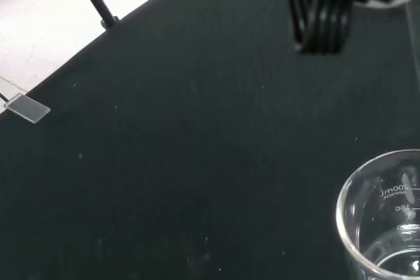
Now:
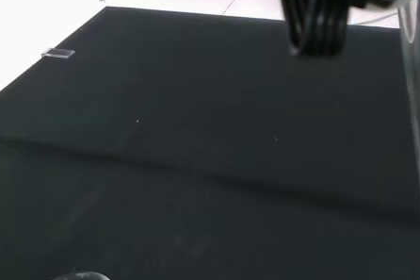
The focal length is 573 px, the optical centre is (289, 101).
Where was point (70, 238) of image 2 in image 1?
[348, 99]
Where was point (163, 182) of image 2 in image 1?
out of view
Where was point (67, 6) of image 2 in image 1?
out of view
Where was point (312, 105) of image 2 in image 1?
out of view
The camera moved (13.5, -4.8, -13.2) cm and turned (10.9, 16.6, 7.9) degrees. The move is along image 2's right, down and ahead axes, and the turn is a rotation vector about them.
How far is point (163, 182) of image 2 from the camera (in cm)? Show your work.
Same point in image 1: out of view, so can't triangulate
Depth by eye ≈ 60.8 cm
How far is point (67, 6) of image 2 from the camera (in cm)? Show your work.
Same point in image 1: out of view, so can't triangulate
Depth by eye ≈ 268.1 cm
